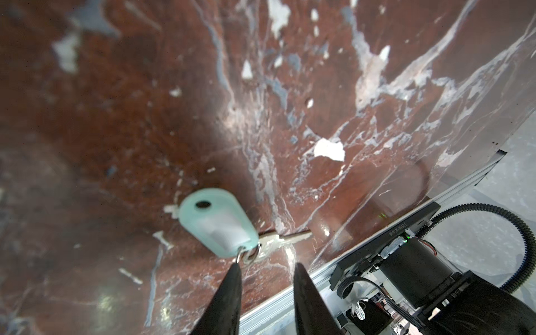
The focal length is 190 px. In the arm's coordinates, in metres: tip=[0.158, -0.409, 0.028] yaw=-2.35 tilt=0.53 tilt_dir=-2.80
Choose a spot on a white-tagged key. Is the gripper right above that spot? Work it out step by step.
White-tagged key: pixel (270, 241)
Spot straight below the gripper: (252, 248)
Error right in the picture ≈ 0.013 m
Error up in the picture ≈ -0.004 m
Picture right, in the arm's axes = (cos(yaw), sin(yaw)) = (cos(-2.35), sin(-2.35)) = (-0.703, -0.711)
Picture up, in the arm's axes = (-sin(yaw), cos(yaw)) = (0.711, -0.703)
Move = error right * picture right + error up * picture up = 0.013 * (-0.703, -0.711) + (-0.004) * (0.711, -0.703) = (-0.012, -0.006) m
New position = tip + move = (0.158, -0.409) + (-0.012, -0.006) = (0.146, -0.415) m
Length of the move = sqrt((-0.012)^2 + (-0.006)^2) = 0.013 m
Lined up (within 0.02 m)? 0.013 < 0.02, so yes
